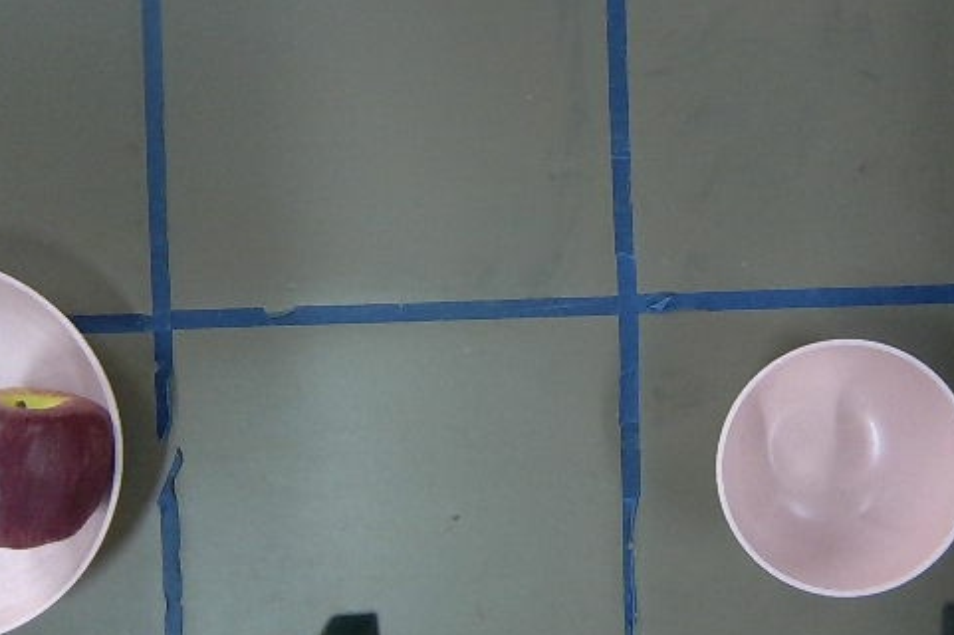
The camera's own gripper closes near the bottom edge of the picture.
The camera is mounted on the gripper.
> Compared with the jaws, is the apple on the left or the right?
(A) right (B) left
B
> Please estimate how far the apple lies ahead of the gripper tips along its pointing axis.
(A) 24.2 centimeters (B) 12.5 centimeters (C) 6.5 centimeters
A
